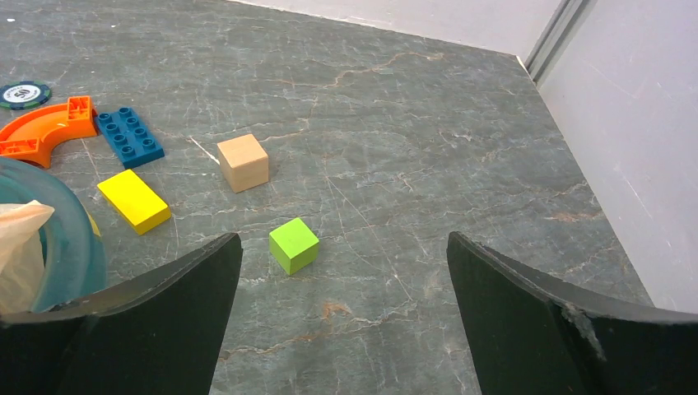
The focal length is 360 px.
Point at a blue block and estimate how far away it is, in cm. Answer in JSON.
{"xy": [137, 147], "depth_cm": 28.7}
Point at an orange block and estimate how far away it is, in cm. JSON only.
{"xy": [57, 123], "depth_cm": 28.7}
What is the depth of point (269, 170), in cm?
30.6
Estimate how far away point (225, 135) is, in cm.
32.5
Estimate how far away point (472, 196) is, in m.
0.33
